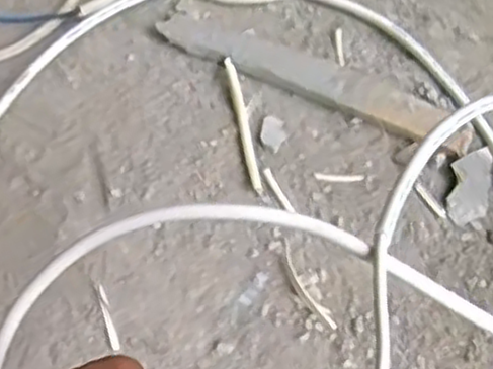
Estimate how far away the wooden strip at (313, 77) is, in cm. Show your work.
Opposite edges: (166, 20), (471, 139)
Actual size ≈ 26.3 cm
Size in the image = √((471 - 166)² + (139 - 20)²) = 327 px
Focal length ≈ 740 px
Depth = focal length × actual size / size in the image = 740 × 26.3 / 327 = 59.5 cm
